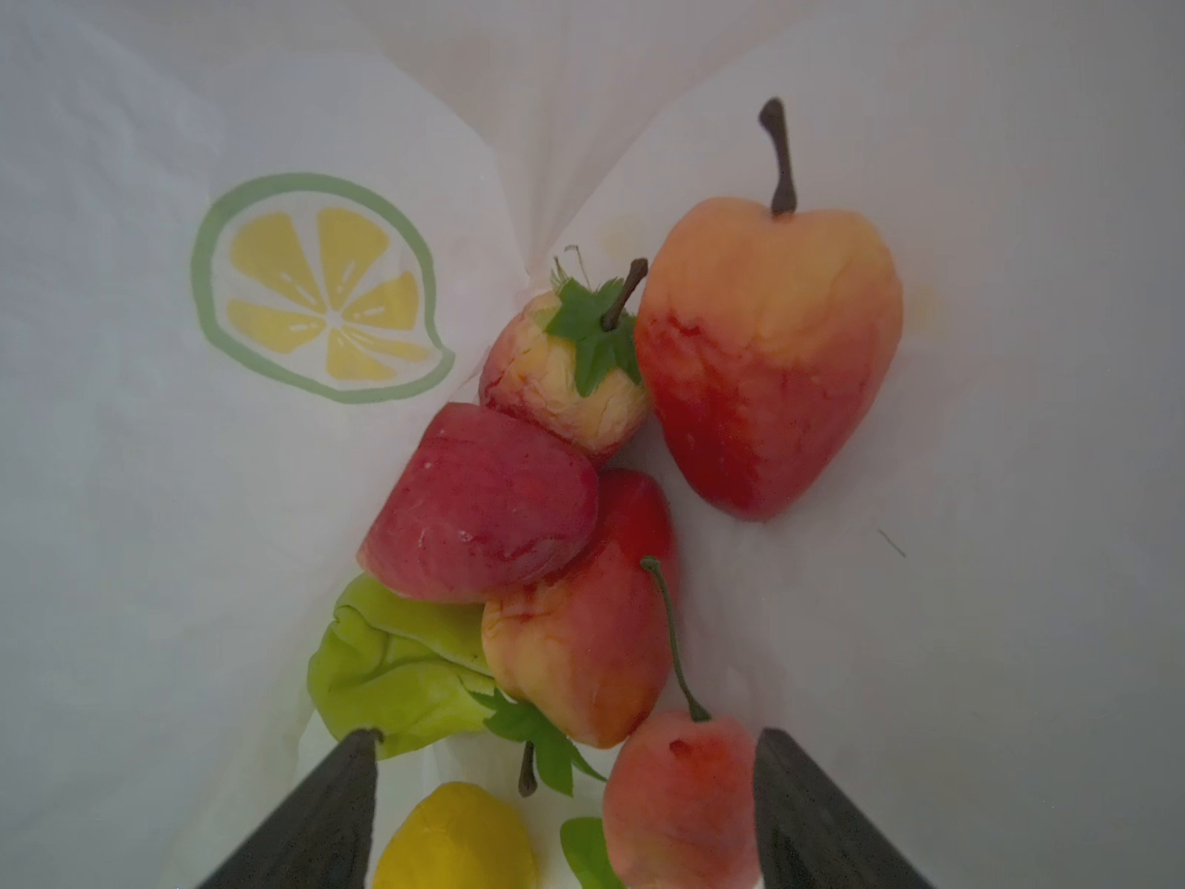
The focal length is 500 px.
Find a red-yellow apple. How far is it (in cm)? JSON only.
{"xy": [763, 360], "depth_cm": 10.3}
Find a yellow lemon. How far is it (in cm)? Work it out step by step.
Location: (455, 839)
Edges: (394, 835), (528, 835)
Size in the image = 528 - 394 = 134 px
True size: about 4.3 cm
Distance from the camera = focal length * true size / size in the image = 500 * 4.3 / 134 = 16.0 cm
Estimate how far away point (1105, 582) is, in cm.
9.1
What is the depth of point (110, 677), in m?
0.283
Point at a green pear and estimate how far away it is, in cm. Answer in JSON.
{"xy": [386, 668], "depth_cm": 15.2}
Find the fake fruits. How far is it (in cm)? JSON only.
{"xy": [563, 538], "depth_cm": 12.6}
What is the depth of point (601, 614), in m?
0.127
